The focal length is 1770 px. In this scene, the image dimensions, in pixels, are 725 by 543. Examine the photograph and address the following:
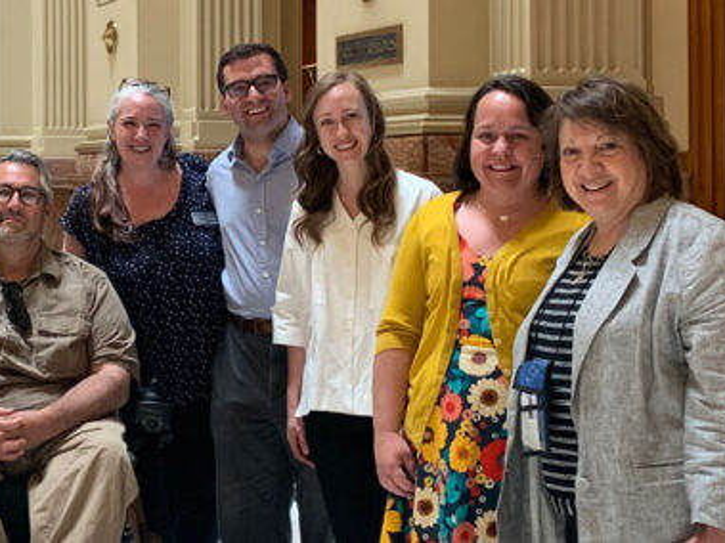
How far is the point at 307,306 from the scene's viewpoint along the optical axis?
4.08 m

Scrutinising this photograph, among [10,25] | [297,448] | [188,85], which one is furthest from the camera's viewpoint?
[10,25]

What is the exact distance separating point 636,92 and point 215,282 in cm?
188

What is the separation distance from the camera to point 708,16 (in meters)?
9.74

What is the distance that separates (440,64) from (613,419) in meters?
3.95

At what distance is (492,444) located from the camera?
3253mm

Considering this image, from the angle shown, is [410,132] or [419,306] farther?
[410,132]

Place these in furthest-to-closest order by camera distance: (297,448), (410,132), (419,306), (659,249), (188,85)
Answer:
1. (188,85)
2. (410,132)
3. (297,448)
4. (419,306)
5. (659,249)

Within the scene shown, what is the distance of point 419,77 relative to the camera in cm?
662

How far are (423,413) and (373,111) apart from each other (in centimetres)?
84

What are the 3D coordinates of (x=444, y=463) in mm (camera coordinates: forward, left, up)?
(3315, -150, -355)

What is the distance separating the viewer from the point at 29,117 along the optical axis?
11904 mm

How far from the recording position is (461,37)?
6631 millimetres

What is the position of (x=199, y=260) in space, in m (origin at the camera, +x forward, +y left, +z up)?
(4.51, 0.41, 0.03)

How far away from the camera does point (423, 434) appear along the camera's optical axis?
3392 millimetres

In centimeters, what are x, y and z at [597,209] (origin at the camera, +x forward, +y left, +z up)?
(288, -37, 10)

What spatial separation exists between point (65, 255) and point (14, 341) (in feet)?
0.85

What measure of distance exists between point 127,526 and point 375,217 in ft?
3.51

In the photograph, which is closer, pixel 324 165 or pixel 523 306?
pixel 523 306

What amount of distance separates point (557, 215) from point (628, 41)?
3.50 m

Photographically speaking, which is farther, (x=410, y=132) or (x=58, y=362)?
(x=410, y=132)

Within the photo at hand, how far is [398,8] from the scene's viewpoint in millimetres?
6803

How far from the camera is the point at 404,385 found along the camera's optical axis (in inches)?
138
